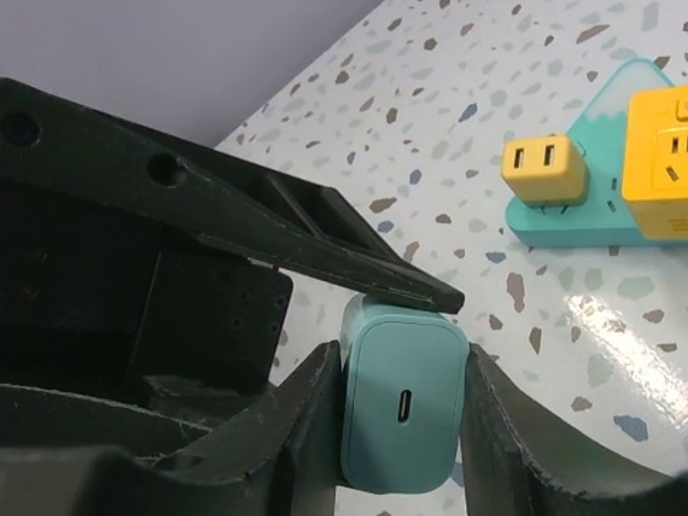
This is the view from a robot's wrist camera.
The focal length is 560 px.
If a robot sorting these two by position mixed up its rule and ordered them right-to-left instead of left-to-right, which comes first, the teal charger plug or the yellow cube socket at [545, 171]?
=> the yellow cube socket
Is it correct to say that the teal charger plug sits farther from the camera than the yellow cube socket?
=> no
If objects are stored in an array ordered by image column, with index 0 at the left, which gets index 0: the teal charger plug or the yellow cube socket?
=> the teal charger plug
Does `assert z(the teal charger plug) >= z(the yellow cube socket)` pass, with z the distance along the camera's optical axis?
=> no
